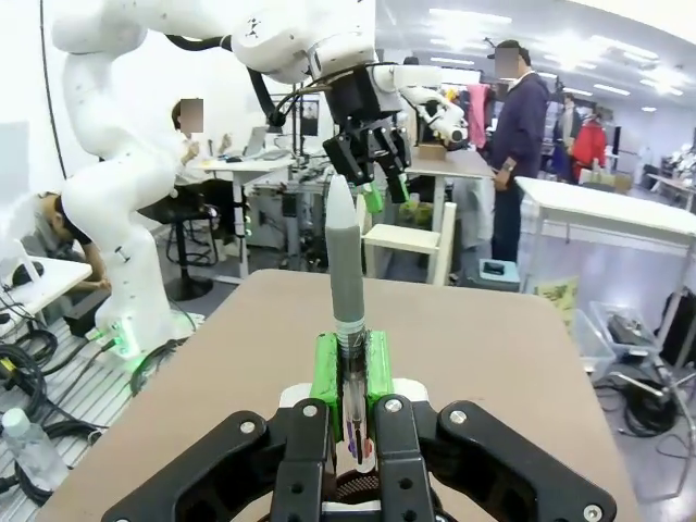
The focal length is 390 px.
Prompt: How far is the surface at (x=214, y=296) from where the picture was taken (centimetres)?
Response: The surface at (x=214, y=296) sits about 239.1 centimetres away.

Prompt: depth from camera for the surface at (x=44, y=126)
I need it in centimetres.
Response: Looks like 168.2 centimetres.

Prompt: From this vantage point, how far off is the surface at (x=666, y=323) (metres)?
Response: Somewhere near 1.701 metres.

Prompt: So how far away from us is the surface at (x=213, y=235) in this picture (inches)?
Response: Its depth is about 107.4 inches.

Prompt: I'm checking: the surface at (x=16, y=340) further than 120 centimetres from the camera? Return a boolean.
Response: false

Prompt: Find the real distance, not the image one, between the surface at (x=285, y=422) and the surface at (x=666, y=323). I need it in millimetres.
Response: I'd say 2432 millimetres.

